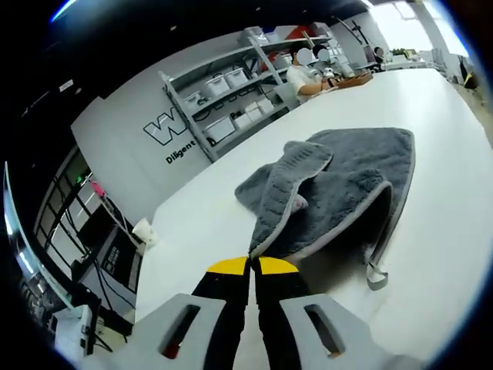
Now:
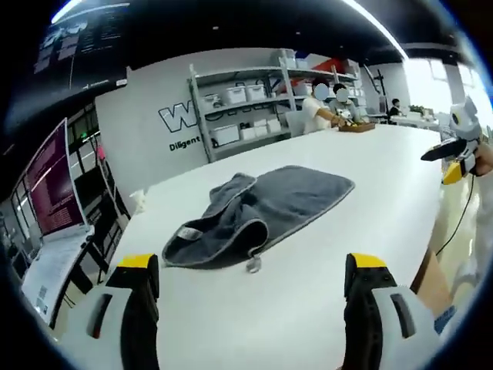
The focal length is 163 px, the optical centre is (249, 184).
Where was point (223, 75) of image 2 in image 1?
[197, 71]
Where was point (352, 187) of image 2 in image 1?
[412, 136]
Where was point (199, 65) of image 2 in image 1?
[169, 70]
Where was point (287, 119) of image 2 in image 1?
[278, 93]
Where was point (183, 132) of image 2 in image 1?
[176, 141]
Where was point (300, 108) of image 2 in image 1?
[285, 81]
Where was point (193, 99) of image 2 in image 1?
[175, 105]
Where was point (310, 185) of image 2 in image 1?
[366, 145]
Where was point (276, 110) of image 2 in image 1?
[263, 90]
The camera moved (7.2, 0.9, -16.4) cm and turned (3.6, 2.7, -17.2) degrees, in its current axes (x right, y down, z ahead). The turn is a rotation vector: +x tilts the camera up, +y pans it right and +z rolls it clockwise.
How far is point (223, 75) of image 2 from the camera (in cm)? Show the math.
Match in image 1: (197, 71)
Lens distortion: too large to triangulate
Depth by eye ≈ 209.6 cm
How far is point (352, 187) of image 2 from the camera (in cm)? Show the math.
Match in image 1: (412, 136)
Lens distortion: too large to triangulate
Depth by eye ≈ 38.7 cm
